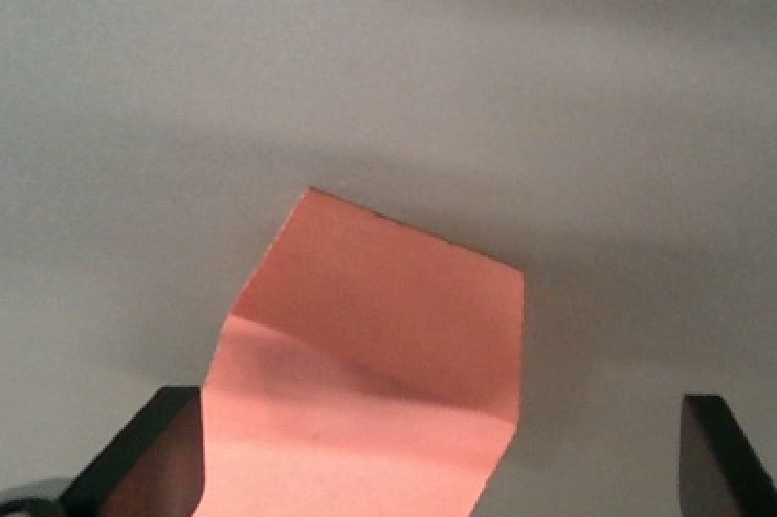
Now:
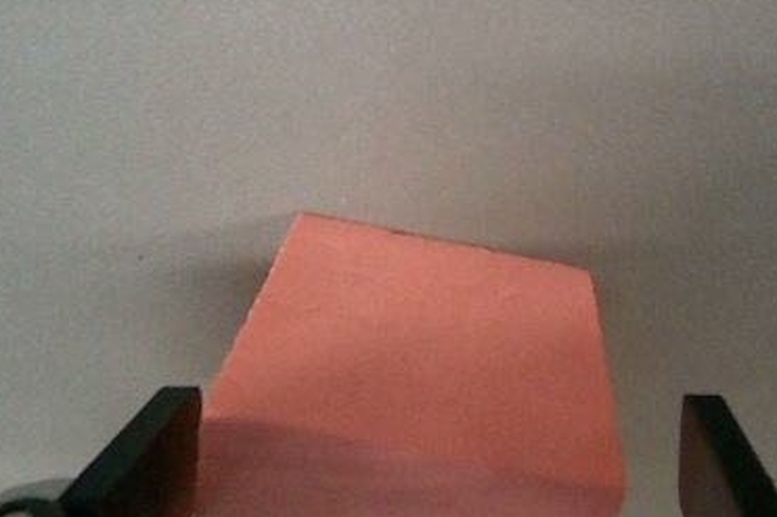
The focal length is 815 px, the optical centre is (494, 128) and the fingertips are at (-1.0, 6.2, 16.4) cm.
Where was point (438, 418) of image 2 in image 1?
[392, 352]
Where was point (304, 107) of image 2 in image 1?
[326, 99]
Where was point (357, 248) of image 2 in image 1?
[348, 221]
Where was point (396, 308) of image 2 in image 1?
[373, 271]
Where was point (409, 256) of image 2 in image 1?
[387, 235]
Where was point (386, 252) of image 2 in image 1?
[370, 228]
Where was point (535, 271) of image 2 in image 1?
[480, 264]
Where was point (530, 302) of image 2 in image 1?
[472, 286]
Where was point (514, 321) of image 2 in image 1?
[459, 295]
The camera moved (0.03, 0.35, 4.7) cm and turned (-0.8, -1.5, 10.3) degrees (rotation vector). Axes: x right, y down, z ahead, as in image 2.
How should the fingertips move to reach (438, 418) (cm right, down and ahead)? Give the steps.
Same point in image 1: (392, 352)
Lens distortion: small
Corrected for the turn = (392, 352) rotated by (0.8, 1.5, -10.3) degrees = (454, 352)
Shift in y = 352 − 418 = -66 px
Pixels from centre = 352 − 128 = 224 px
Depth = (focal length × move down − pixels from centre × move ahead) ÷ shift = (815 × 0.35 − 224 × 4.7) ÷ (-66) = (285.25 − 1052.8) ÷ (-66) = -767.55 ÷ (-66) = 11.6 cm
Right of the camera = (x − centre x) × depth ÷ focal length = (438 − 494) × 11.6 ÷ 815 = -0.8 cm
Down from the camera = (y − centre y) × depth ÷ focal length = (418 − 128) × 11.6 ÷ 815 = 4.1 cm
From the fingertips = (right, down, depth) − fingertips = (-0.8, 4.1, 11.6) − (-1.0, 6.2, 16.4) = (0.2, -2.1, -4.8) cm
Would closing now pinch that exact spot? no
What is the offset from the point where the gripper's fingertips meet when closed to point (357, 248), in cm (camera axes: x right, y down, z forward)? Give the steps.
Same point in image 1: (348, 221)
Lens distortion: small
Corrected for the turn = (348, 221) rotated by (0.8, 1.5, -10.3) degrees = (388, 232)
Shift in x = 388 − 357 = 31 px
Pixels from centre = 388 − 494 = -106 px
Depth = (focal length × move right − pixels from centre × move ahead) ÷ shift = (815 × 0.03 − (-106) × 4.7) ÷ 31 = (24.45 − (-498.2)) ÷ 31 = 522.65 ÷ 31 = 16.9 cm
Right of the camera = (x − centre x) × depth ÷ focal length = (357 − 494) × 16.9 ÷ 815 = -2.8 cm
Down from the camera = (y − centre y) × depth ÷ focal length = (248 − 128) × 16.9 ÷ 815 = 2.5 cm
From the fingertips = (right, down, depth) − fingertips = (-2.8, 2.5, 16.9) − (-1.0, 6.2, 16.4) = (-1.8, -3.7, 0.5) cm
Would closing now pinch that exact spot? no
